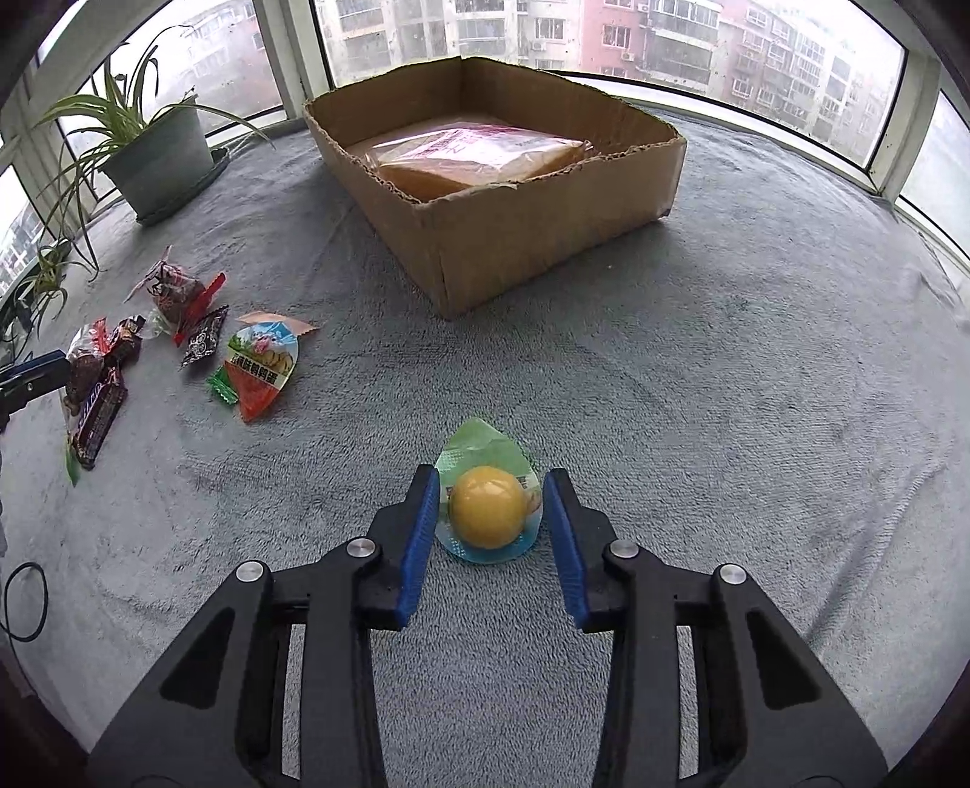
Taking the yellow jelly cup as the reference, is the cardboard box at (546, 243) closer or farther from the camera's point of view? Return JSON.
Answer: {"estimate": "farther"}
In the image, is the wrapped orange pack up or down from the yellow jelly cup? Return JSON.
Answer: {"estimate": "up"}
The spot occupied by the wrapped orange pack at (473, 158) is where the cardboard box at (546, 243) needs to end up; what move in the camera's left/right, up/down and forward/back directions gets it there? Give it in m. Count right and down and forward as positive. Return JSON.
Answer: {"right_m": -0.033, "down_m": -0.047, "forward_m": 0.000}
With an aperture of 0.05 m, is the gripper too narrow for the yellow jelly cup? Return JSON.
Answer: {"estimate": false}
